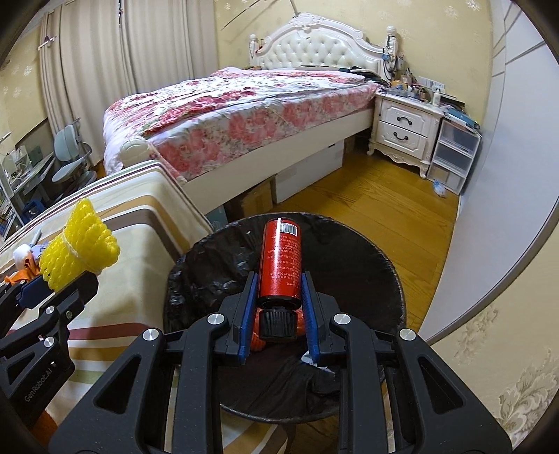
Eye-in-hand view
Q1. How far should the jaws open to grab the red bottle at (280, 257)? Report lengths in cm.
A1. 2.1cm

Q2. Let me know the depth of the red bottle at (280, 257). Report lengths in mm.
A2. 115mm

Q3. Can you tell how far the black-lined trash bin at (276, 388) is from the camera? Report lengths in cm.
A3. 20.2cm

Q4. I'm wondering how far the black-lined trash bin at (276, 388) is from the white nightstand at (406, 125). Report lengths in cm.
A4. 168.5cm

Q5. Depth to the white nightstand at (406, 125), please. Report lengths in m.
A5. 1.258m

